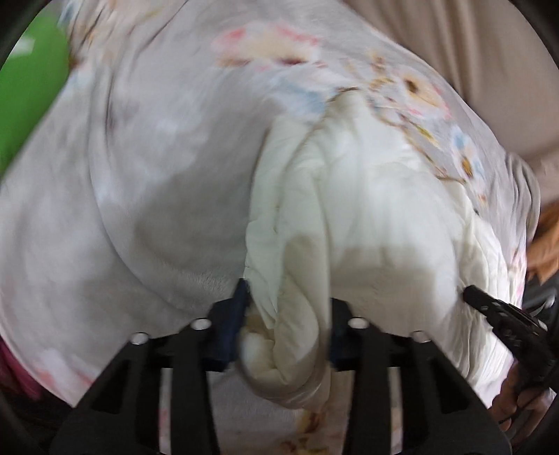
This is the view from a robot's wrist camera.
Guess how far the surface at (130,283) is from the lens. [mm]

145 mm

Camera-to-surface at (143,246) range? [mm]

155 mm

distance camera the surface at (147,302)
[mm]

146 mm

